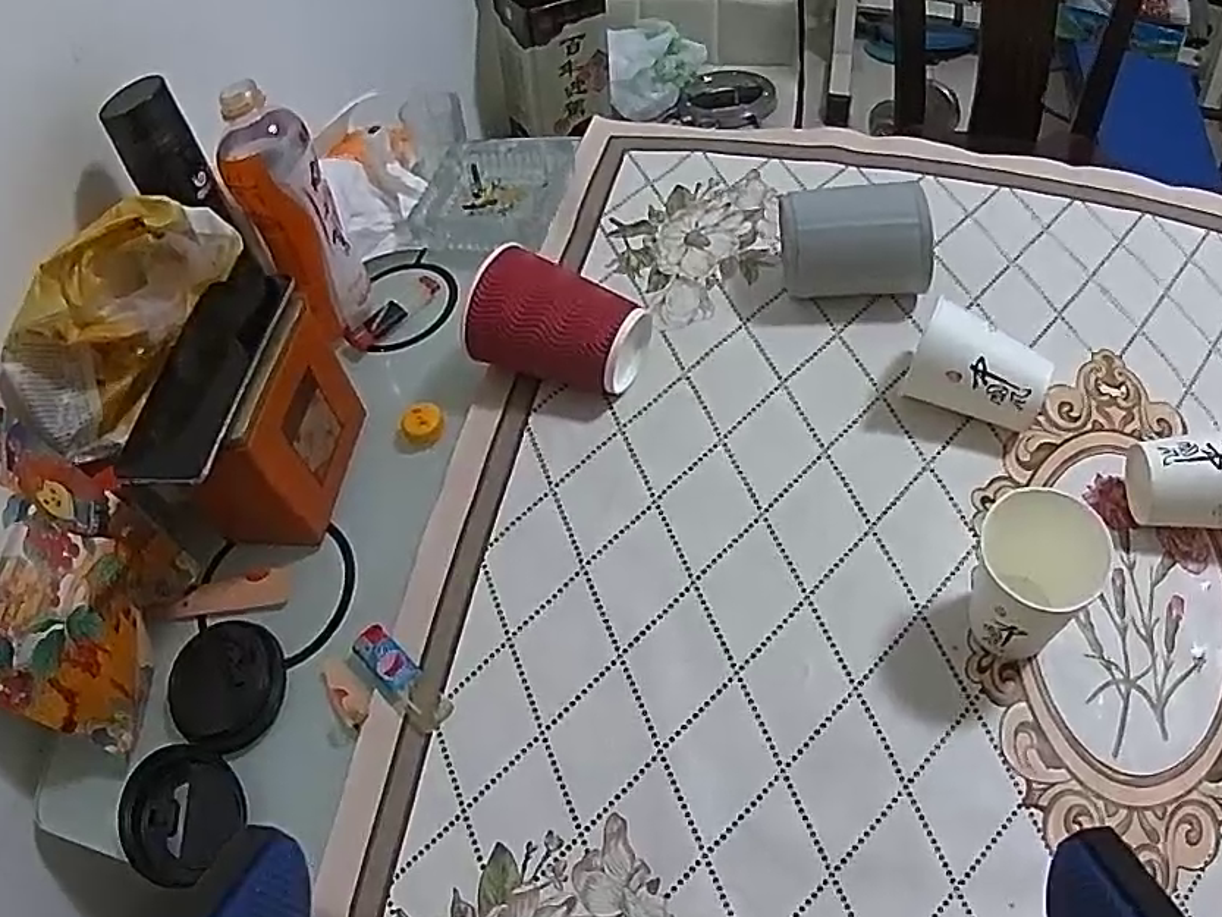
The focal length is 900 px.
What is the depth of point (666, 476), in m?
0.583
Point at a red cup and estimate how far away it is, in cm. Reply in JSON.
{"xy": [531, 319], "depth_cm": 57.1}
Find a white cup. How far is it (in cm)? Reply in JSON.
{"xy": [1045, 550], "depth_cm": 44.6}
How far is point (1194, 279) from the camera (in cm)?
64.5
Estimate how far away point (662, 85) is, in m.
1.237
